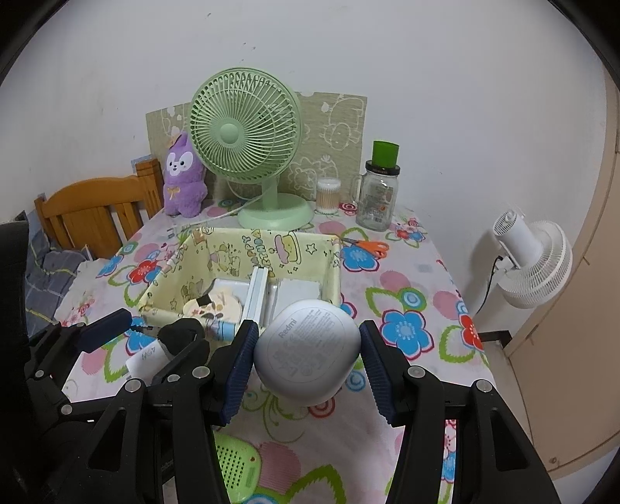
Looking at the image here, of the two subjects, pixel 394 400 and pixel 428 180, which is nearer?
pixel 394 400

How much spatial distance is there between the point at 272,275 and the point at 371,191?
268mm

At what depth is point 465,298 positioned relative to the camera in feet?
2.67

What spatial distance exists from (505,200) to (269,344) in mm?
824

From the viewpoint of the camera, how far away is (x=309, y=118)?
491mm

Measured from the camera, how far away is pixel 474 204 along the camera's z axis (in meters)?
0.58

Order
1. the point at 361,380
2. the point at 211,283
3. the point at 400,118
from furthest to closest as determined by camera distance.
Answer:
the point at 400,118 > the point at 211,283 > the point at 361,380

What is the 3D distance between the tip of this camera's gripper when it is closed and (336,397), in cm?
15.0

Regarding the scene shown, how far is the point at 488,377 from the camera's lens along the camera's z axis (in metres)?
0.23

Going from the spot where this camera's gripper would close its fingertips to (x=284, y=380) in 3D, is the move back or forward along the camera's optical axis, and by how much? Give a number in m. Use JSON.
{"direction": "back", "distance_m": 0.036}

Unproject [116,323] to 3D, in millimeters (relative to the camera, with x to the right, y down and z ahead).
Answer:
(-149, 45, 138)

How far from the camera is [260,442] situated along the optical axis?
0.19m

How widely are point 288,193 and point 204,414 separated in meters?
0.58

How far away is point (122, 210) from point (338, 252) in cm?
77.9

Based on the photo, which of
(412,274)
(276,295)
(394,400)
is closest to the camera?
(394,400)

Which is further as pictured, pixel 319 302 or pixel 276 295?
pixel 276 295

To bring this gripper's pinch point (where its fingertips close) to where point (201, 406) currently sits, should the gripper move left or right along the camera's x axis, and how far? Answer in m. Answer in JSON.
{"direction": "left", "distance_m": 0.034}

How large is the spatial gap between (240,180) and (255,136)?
11.0 centimetres

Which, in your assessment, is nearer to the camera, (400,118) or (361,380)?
(361,380)

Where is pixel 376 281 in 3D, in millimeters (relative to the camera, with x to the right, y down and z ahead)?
(111, 25, 377)

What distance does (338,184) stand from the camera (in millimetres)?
520

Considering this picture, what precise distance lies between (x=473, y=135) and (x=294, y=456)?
0.76 m

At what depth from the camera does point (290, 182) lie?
0.60 m

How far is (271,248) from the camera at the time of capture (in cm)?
31.1

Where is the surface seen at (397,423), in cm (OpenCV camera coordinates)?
(2.9, 5.1, 6.2)

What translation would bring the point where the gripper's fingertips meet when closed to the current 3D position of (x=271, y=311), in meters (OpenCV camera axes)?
(-0.045, 0.019, 0.157)

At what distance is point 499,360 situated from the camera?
3.123 feet
